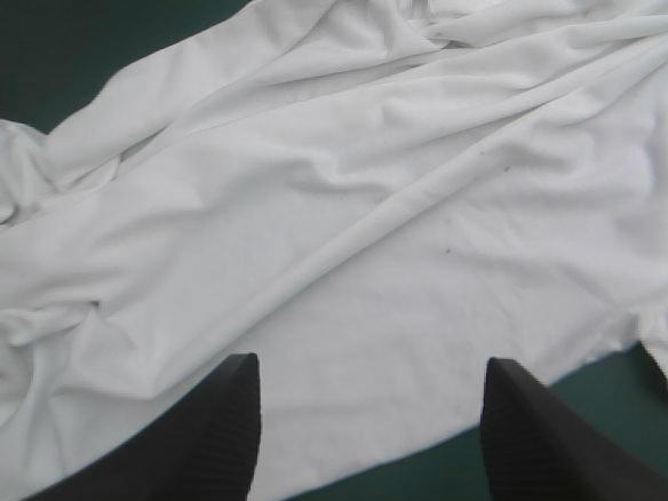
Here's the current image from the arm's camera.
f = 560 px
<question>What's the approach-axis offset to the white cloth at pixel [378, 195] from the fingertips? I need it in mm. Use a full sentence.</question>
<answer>In the pointing direction, the distance still to close between the jaws and the white cloth is 202 mm.</answer>
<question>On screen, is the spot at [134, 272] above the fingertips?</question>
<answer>Yes.</answer>
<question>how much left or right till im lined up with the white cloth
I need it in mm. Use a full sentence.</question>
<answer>To line the gripper up with the white cloth, it needs to move 6 mm to the right.</answer>
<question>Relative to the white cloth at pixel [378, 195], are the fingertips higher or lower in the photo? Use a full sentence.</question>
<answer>In the photo, the fingertips appear lower than the white cloth at pixel [378, 195].</answer>
